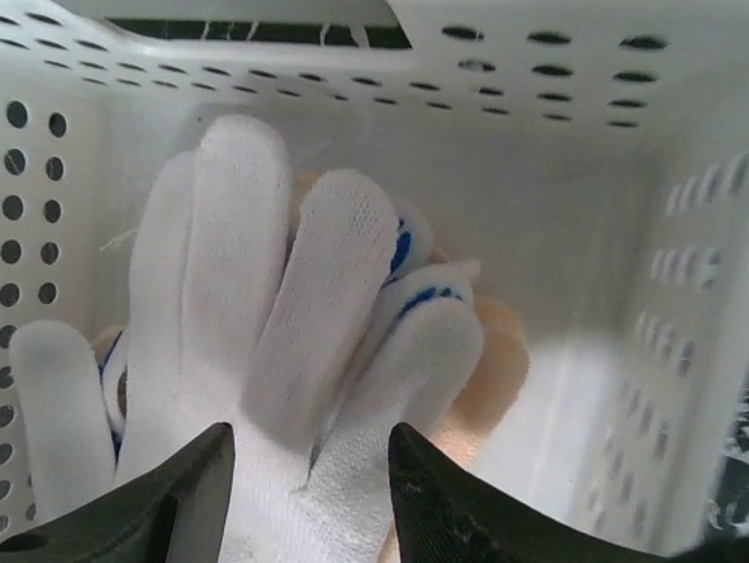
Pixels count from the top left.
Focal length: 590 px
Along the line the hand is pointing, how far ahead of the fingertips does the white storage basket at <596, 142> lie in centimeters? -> around 6.2 cm
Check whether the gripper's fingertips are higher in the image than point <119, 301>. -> no
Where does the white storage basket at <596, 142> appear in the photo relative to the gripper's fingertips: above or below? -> above
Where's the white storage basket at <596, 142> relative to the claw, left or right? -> right
